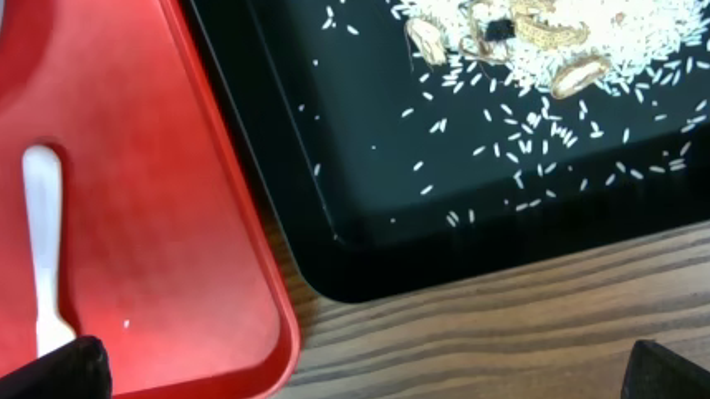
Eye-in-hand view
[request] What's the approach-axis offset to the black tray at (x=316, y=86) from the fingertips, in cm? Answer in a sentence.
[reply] Along the tool axis, the black tray at (x=316, y=86) sits beyond the tool tip by 18.3 centimeters.
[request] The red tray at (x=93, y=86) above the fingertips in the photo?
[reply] Yes.
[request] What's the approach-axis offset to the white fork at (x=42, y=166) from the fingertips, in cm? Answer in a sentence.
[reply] Along the tool axis, the white fork at (x=42, y=166) sits beyond the tool tip by 18.9 centimeters.
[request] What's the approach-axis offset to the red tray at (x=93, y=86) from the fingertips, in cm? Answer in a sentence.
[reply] Along the tool axis, the red tray at (x=93, y=86) sits beyond the tool tip by 19.8 centimeters.
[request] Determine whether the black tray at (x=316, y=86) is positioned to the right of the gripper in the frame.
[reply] no
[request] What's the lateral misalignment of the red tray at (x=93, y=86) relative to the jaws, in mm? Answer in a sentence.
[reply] The sideways correction needed to align the end effector with the red tray at (x=93, y=86) is 143 millimeters to the left.
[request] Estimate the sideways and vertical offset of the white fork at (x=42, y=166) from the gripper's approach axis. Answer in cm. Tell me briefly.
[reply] It's 17.6 centimeters to the left and 4.8 centimeters down.
